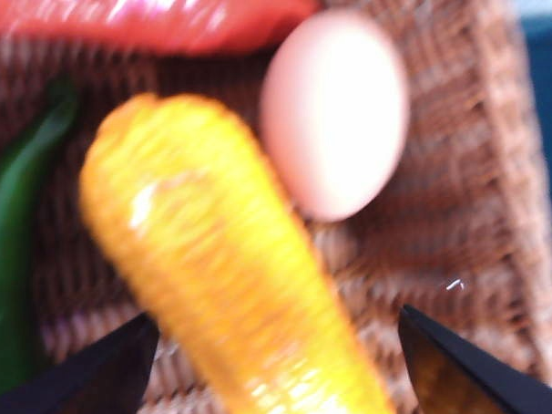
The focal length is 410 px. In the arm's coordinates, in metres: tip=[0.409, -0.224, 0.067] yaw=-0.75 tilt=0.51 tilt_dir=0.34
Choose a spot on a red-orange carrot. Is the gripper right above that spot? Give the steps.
Red-orange carrot: pixel (154, 23)
Spot straight below the gripper: (283, 318)
Offset right in the picture: about -0.038 m
Offset up in the picture: about 0.083 m
Picture right, in the arm's axes = (cos(yaw), sin(yaw)) = (cos(-0.75), sin(-0.75)) = (0.732, -0.682)
Picture up, in the arm's axes = (-sin(yaw), cos(yaw)) = (0.682, 0.732)
Move = offset right * picture right + offset up * picture up = -0.038 * (0.732, -0.682) + 0.083 * (0.682, 0.732) = (0.029, 0.087) m
Goal = tip + move = (0.409, -0.224) + (0.029, 0.087) = (0.438, -0.137) m
Distance to move = sqrt(0.029^2 + 0.087^2) = 0.092 m
Lined up (within 0.02 m)? 0.092 >= 0.02, so no
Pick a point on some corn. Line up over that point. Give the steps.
Corn: pixel (227, 302)
Spot straight below the gripper: (283, 318)
Offset right in the picture: about -0.019 m
Offset up in the picture: about 0.007 m
Picture right, in the arm's axes = (cos(yaw), sin(yaw)) = (cos(-0.75), sin(-0.75)) = (0.732, -0.682)
Picture up, in the arm's axes = (-sin(yaw), cos(yaw)) = (0.682, 0.732)
Move = offset right * picture right + offset up * picture up = -0.019 * (0.732, -0.682) + 0.007 * (0.682, 0.732) = (-0.009, 0.018) m
Goal = tip + move = (0.409, -0.224) + (-0.009, 0.018) = (0.400, -0.206) m
Distance to move = sqrt((-0.009)^2 + 0.018^2) = 0.02012 m
Lined up before moving (within 0.02 m)? 0.02012 >= 0.02, so no
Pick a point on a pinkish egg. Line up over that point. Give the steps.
Pinkish egg: pixel (335, 115)
Spot straight below the gripper: (283, 318)
Offset right in the picture: about 0.013 m
Offset up in the picture: about 0.058 m
Picture right, in the arm's axes = (cos(yaw), sin(yaw)) = (cos(-0.75), sin(-0.75)) = (0.732, -0.682)
Picture up, in the arm's axes = (-sin(yaw), cos(yaw)) = (0.682, 0.732)
Move = offset right * picture right + offset up * picture up = 0.013 * (0.732, -0.682) + 0.058 * (0.682, 0.732) = (0.049, 0.034) m
Goal = tip + move = (0.409, -0.224) + (0.049, 0.034) = (0.458, -0.190) m
Distance to move = sqrt(0.049^2 + 0.034^2) = 0.060 m
Lined up before moving (within 0.02 m)? 0.060 >= 0.02, so no
